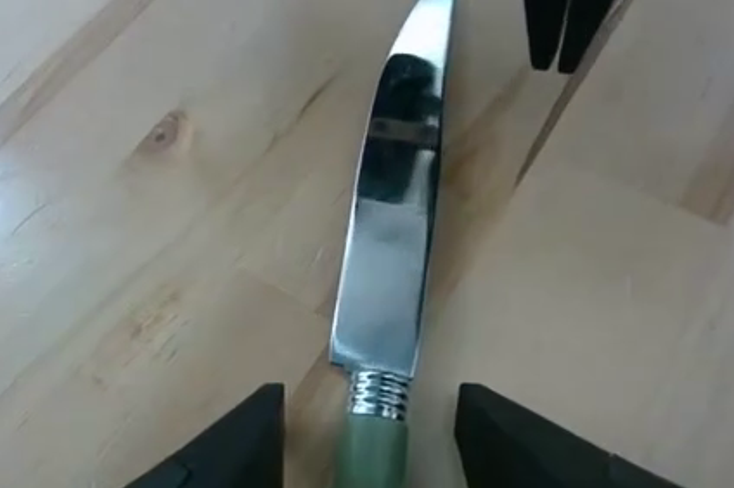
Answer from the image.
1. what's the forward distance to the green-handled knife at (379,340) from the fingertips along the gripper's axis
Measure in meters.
0.006
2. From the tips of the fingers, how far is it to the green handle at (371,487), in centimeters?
1.6
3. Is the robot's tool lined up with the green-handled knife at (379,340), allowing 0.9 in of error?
yes
